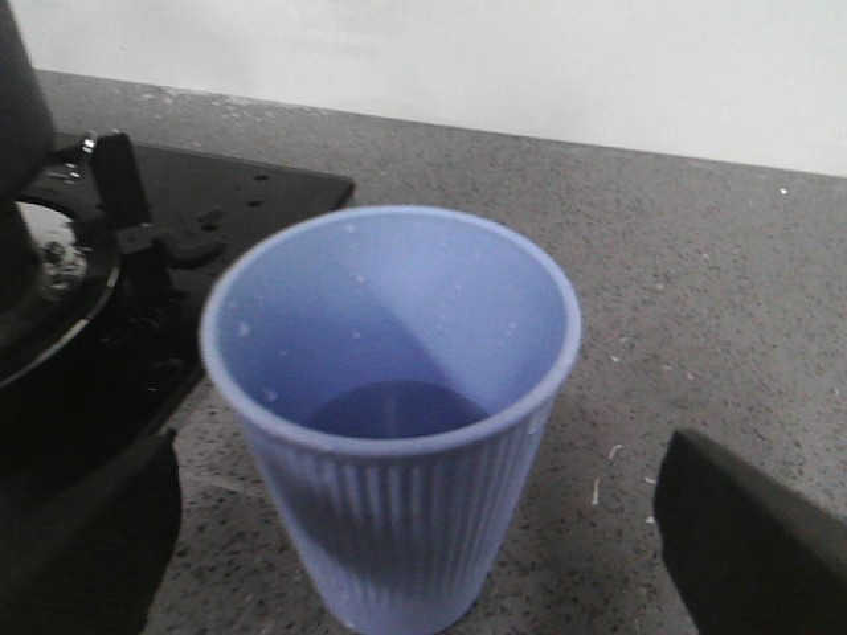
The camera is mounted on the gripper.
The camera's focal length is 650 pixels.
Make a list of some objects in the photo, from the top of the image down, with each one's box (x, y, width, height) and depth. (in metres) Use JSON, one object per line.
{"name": "black gas stove", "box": [0, 132, 353, 502], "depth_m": 0.333}
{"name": "blue plastic cup", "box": [201, 206, 380, 429], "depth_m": 0.210}

